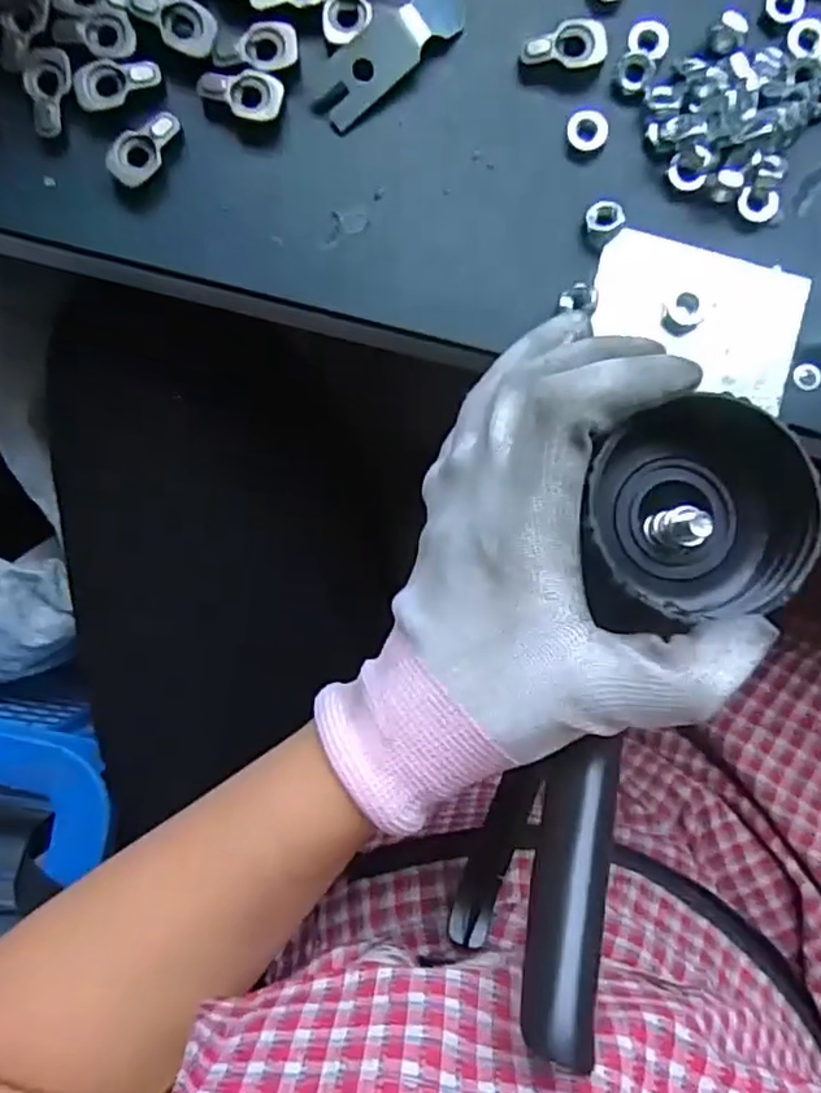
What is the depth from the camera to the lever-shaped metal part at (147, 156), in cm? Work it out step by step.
Opposite edges: (170, 113), (117, 183)
Real span parallel to the image plane ~ 3.1 cm
Span in pixels = sqrt((170 - 117)**2 + (183 - 113)**2) = 88 px
Focal length ~ 740 px
Depth = focal length * real span / span in pixels = 740 * 3.1 / 88 = 26.1 cm
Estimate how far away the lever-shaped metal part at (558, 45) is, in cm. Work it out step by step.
Opposite edges: (520, 49), (608, 48)
Real span parallel to the image plane ~ 3.1 cm
Span in pixels = sqrt((608 - 520)**2 + (49 - 48)**2) = 88 px
Depth = focal length * real span / span in pixels = 740 * 3.1 / 88 = 26.1 cm
